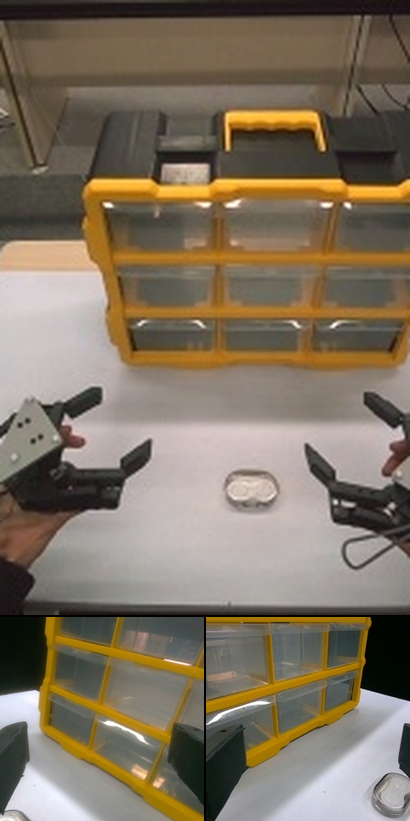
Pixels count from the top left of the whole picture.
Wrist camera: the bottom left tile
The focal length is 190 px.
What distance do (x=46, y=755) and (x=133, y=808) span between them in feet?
0.588

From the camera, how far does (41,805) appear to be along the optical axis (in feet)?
0.825

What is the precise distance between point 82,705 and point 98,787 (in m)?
0.145

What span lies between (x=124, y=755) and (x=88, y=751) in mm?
72

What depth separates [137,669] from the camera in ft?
0.880

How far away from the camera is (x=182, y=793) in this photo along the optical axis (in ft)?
0.939

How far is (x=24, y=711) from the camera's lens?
494mm

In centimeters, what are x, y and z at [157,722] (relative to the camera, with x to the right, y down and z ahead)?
(8.0, 0.6, 28.1)

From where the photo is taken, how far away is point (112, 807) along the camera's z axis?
0.925ft

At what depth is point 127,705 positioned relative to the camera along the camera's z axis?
0.302 metres

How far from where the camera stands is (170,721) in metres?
0.270

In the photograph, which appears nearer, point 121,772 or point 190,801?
point 190,801

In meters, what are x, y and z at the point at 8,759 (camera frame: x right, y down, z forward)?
(-0.036, 0.016, 0.069)

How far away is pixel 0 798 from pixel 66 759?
0.982ft

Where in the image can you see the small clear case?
(11, 816)

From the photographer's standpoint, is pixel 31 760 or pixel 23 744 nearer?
pixel 23 744

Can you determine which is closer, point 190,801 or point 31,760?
point 190,801

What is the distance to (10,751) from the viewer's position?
70mm
